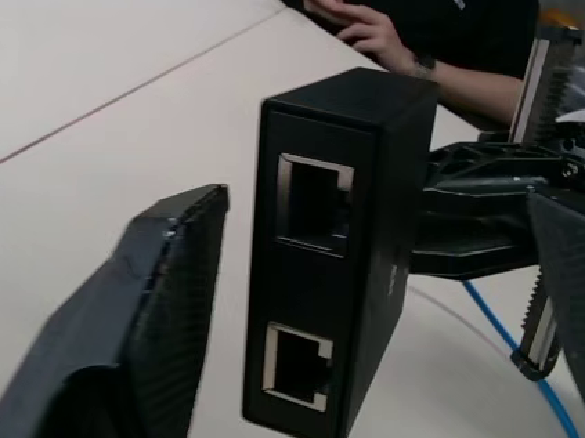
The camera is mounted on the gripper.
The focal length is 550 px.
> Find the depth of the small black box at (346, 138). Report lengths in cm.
8.6cm.
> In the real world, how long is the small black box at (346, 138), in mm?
74mm.
